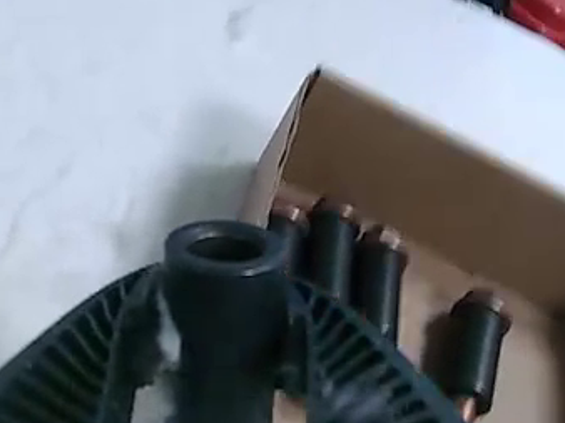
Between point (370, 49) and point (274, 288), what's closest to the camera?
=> Point (274, 288).
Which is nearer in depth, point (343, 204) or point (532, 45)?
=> Point (343, 204).
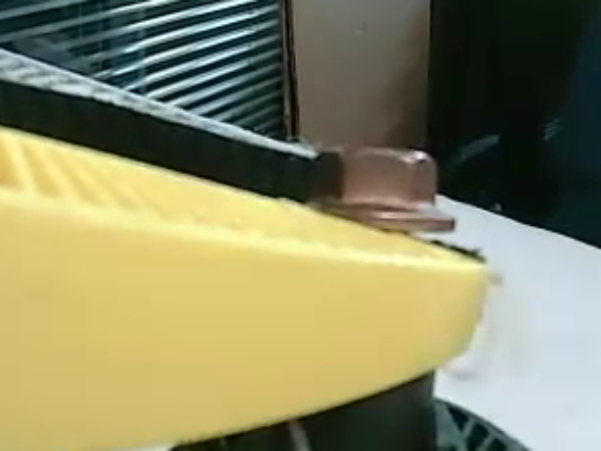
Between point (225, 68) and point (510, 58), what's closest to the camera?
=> Point (510, 58).
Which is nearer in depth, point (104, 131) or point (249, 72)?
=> Point (104, 131).
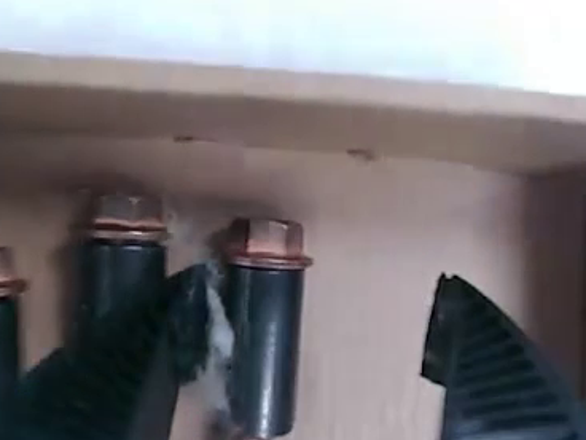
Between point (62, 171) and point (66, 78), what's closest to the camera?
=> Point (66, 78).
